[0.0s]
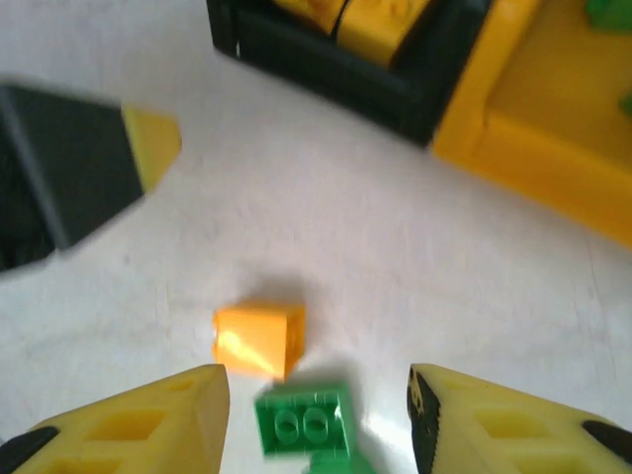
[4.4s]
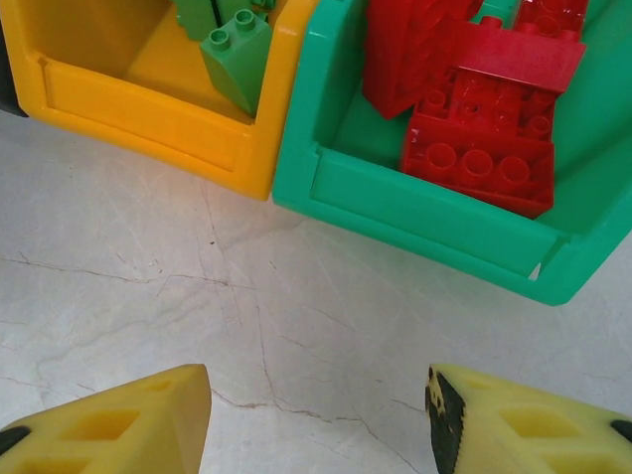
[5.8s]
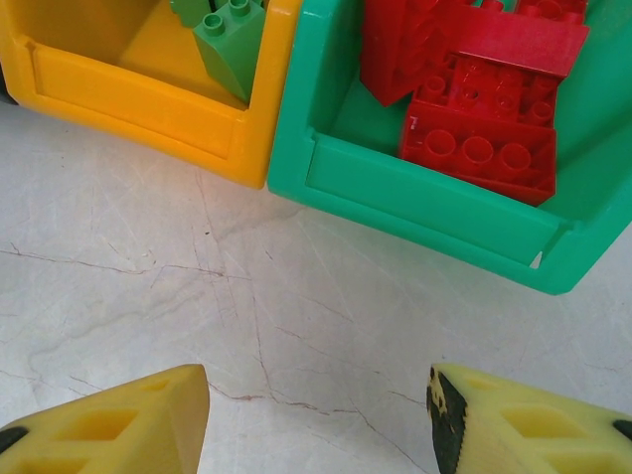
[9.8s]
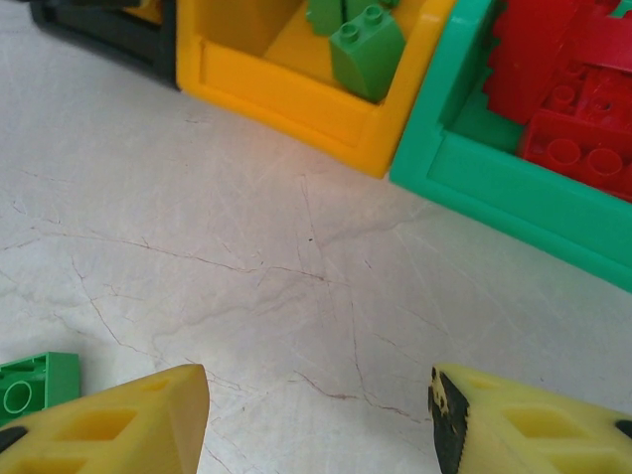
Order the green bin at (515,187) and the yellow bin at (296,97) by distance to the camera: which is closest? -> green bin
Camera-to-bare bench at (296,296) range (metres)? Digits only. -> 0.188
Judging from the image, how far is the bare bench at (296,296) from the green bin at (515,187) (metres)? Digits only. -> 0.105
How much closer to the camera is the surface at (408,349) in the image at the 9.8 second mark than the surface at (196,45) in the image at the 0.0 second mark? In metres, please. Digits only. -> 0.063
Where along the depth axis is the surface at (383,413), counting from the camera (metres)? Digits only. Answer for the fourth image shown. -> 0.166
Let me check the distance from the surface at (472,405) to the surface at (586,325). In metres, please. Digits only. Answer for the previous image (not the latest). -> 0.134
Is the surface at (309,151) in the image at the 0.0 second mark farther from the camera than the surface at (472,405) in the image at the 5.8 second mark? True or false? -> True
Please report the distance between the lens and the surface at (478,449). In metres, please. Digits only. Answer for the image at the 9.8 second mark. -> 0.067
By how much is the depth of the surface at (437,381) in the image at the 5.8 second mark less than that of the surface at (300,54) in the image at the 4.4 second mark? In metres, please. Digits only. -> 0.041
